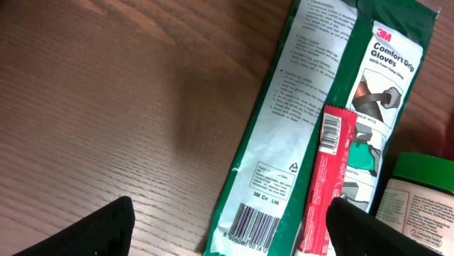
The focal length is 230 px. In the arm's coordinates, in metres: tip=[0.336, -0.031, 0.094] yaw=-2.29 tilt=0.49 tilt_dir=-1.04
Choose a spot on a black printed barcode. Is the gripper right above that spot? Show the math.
Black printed barcode: pixel (254, 227)
Going straight down, the gripper lands at: (208, 168)
Gap right in the image ≈ 0.037 m
Gap up in the image ≈ -0.047 m
Image right, in the arm's axes = (cos(yaw), sin(yaw)) = (cos(-2.29), sin(-2.29)) = (-0.659, -0.752)
Image up, in the arm's axes = (-sin(yaw), cos(yaw)) = (0.752, -0.659)
Move = gap right × image right + gap up × image up = 0.037 × (-0.659, -0.752) + (-0.047) × (0.752, -0.659) = (-0.060, 0.003) m
New position = tip + move = (0.336, -0.031) + (-0.060, 0.003) = (0.276, -0.028) m
Length of the move = √((-0.060)² + 0.003²) = 0.060 m
Lined up (within 0.02 m)? 0.060 ≥ 0.02, so no
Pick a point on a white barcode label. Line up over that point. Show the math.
White barcode label: pixel (331, 121)
Going straight down, the gripper lands at: (208, 168)
Gap right in the image ≈ 0.103 m
Gap up in the image ≈ 0.041 m
Image right, in the arm's axes = (cos(yaw), sin(yaw)) = (cos(-2.29), sin(-2.29)) = (-0.659, -0.752)
Image up, in the arm's axes = (-sin(yaw), cos(yaw)) = (0.752, -0.659)
Move = gap right × image right + gap up × image up = 0.103 × (-0.659, -0.752) + 0.041 × (0.752, -0.659) = (-0.037, -0.104) m
New position = tip + move = (0.336, -0.031) + (-0.037, -0.104) = (0.299, -0.135) m
Length of the move = √((-0.037)² + (-0.104)²) = 0.110 m
Already lined up (within 0.02 m)? 0.110 ≥ 0.02, so no
